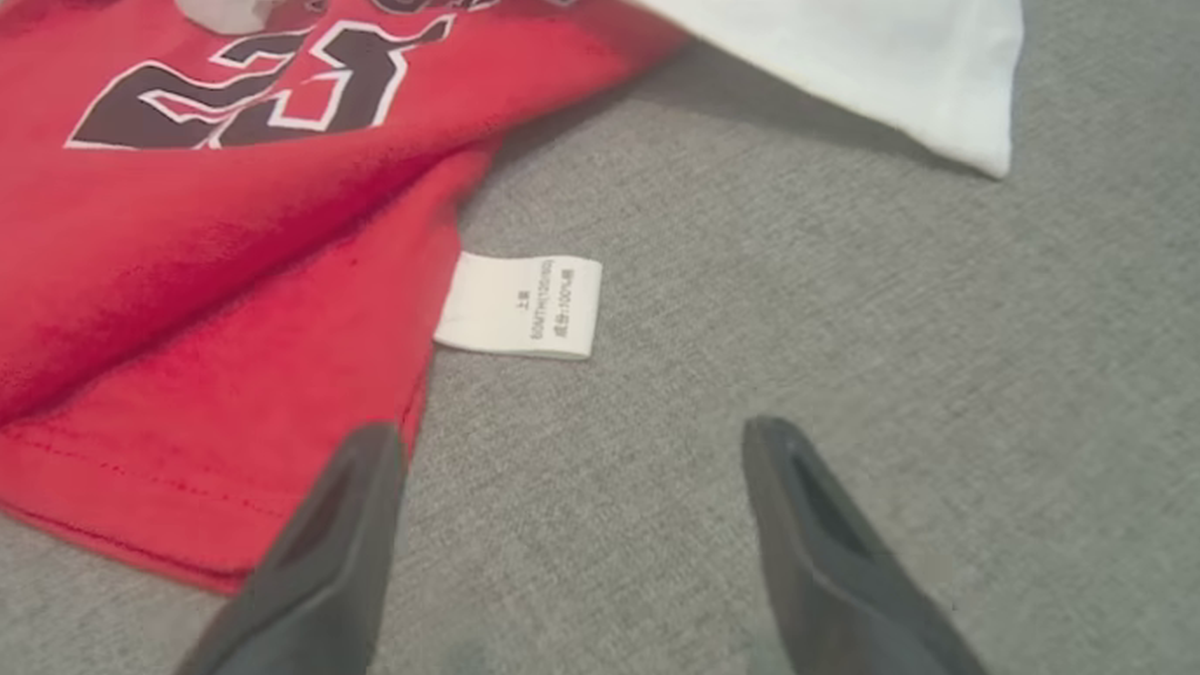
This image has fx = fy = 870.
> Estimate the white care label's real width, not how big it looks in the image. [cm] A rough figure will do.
3 cm
